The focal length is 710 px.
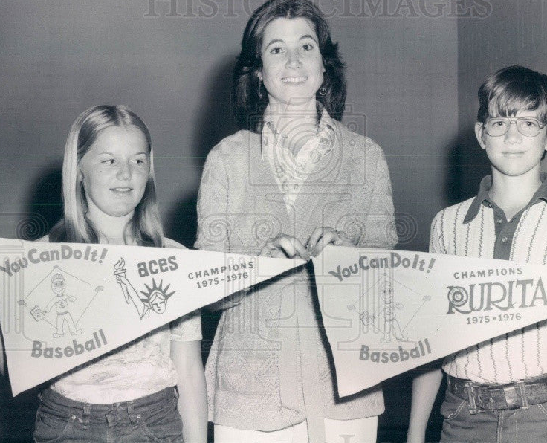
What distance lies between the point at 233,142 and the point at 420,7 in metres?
2.47

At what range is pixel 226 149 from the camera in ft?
6.07

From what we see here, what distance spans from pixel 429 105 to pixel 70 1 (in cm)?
215

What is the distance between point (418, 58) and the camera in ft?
13.2

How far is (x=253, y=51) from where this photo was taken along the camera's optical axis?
192 cm

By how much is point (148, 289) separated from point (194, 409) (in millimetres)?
331

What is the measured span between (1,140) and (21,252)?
2.71 m

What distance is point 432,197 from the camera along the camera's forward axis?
162 inches

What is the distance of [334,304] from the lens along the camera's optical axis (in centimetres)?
186

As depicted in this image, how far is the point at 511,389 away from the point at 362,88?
2721 millimetres

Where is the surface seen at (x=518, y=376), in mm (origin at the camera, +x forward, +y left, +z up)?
(1688, -590, -373)

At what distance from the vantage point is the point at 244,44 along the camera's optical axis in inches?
76.5

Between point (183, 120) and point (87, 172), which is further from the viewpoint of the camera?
point (183, 120)

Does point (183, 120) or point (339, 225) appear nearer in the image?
point (339, 225)

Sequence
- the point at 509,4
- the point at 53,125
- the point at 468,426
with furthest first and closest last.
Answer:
the point at 53,125 → the point at 509,4 → the point at 468,426

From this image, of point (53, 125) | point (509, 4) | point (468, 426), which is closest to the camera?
point (468, 426)

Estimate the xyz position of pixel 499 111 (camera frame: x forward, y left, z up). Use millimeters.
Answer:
(1783, -570, 279)

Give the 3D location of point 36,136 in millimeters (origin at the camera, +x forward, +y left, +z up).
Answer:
(4349, 1411, 507)

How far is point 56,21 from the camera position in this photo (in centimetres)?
420

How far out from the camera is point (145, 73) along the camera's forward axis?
4363 millimetres

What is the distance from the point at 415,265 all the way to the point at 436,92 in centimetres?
238

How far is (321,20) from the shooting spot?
6.28 ft

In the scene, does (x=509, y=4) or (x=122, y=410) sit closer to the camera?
(x=122, y=410)
